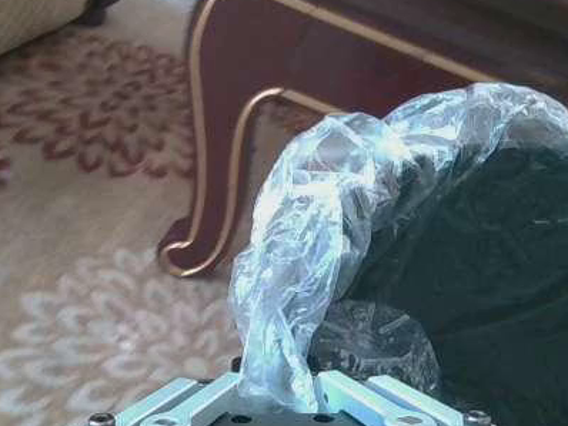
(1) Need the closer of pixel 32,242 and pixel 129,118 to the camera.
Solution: pixel 32,242
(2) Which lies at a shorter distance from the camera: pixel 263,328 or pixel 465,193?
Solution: pixel 263,328
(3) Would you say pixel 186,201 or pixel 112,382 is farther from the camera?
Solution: pixel 186,201
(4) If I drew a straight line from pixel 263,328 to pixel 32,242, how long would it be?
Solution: approximately 0.668 m
